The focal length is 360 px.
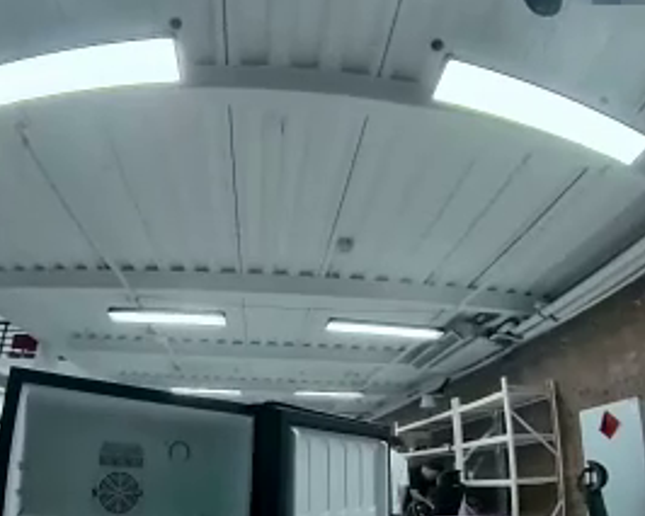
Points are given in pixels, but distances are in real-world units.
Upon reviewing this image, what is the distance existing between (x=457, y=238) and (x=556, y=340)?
169.0 centimetres

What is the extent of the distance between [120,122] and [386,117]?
1.42 metres

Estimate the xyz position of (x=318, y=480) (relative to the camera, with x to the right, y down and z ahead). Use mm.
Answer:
(2, 390, 565)

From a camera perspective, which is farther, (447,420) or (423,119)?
(447,420)

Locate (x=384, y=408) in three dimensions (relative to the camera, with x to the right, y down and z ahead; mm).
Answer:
(858, 1930, 4526)

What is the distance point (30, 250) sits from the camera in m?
2.69

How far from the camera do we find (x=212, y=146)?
2120mm

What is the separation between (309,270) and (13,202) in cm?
242.1

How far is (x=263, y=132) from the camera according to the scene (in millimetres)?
2067

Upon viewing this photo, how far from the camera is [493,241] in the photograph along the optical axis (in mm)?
2963

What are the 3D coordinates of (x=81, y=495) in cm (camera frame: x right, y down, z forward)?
(-44.4, 41.4, 48.2)

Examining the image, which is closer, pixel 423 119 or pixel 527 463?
pixel 423 119

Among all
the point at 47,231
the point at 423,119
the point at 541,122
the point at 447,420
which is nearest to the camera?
the point at 541,122

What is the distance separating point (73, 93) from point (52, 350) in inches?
154.26

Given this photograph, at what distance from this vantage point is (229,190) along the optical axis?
7.932 feet

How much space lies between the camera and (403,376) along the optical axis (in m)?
4.45

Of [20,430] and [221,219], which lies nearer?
[20,430]

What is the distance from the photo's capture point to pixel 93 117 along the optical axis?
1814 millimetres

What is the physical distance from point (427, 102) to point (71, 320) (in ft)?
13.11

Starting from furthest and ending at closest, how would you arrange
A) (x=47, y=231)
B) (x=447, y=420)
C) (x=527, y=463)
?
1. (x=447, y=420)
2. (x=527, y=463)
3. (x=47, y=231)

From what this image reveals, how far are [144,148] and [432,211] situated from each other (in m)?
1.93

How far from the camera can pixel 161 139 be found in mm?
2020

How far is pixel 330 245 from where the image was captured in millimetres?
2998
